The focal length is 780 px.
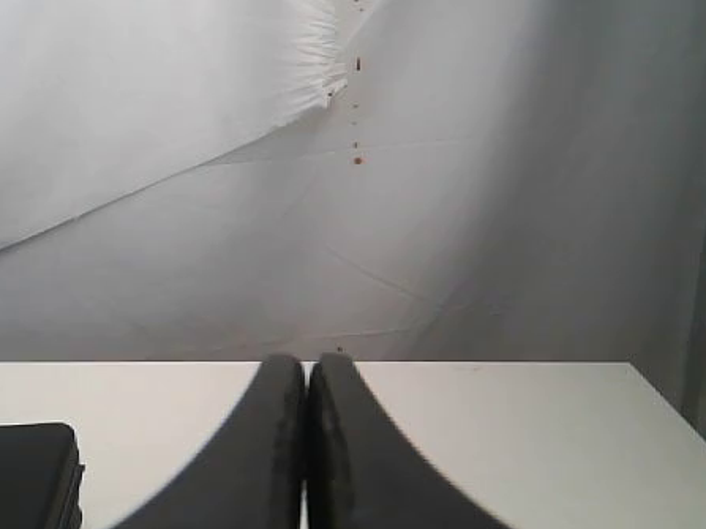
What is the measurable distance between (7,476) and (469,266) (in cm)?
66.3

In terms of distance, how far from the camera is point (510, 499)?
1.734ft

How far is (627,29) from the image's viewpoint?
0.918m

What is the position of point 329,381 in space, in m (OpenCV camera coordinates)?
(-0.003, 0.016, 0.106)

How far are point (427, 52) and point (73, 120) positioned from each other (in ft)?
1.371

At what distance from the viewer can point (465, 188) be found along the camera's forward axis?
0.958 meters

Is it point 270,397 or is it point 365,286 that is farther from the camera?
point 365,286

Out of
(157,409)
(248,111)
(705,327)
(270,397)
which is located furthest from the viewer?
(705,327)

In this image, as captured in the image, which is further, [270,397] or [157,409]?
[157,409]

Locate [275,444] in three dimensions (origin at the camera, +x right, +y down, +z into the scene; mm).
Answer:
(-9, 20, 88)

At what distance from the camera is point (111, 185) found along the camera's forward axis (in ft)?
2.977

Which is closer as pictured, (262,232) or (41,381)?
(41,381)

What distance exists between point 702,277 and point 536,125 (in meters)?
0.293

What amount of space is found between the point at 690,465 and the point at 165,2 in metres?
0.675

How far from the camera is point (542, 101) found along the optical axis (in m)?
0.935

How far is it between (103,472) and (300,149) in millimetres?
492

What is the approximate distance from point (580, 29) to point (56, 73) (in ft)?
1.975

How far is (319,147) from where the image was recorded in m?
0.925

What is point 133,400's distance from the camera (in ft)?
2.077

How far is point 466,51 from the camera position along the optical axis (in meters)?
0.909

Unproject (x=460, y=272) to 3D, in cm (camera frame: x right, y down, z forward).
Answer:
(13.4, 0.9, 98.7)

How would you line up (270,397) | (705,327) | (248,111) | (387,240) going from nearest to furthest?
(270,397) < (248,111) < (387,240) < (705,327)

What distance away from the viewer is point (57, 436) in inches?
18.52
